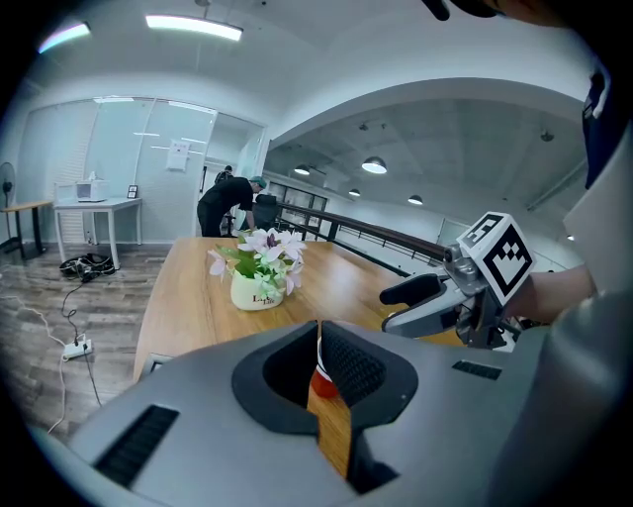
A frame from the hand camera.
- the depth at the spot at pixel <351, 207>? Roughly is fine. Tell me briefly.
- The distance from the camera to the spot at pixel <351, 207> is 585 cm.
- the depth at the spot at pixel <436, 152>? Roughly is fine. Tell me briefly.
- The distance from the camera to the spot at pixel <436, 152> is 271 cm.
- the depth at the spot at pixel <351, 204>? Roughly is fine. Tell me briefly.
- The distance from the camera to the spot at pixel <351, 204> is 582 cm.
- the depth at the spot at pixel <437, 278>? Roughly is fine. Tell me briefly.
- The distance from the camera to the spot at pixel <437, 278> is 18 cm.
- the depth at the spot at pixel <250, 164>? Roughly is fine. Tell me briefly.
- The distance from the camera to the spot at pixel <250, 164> is 269 cm.
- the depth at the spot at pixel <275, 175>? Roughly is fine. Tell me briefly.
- The distance from the camera to the spot at pixel <275, 175> is 519 cm.
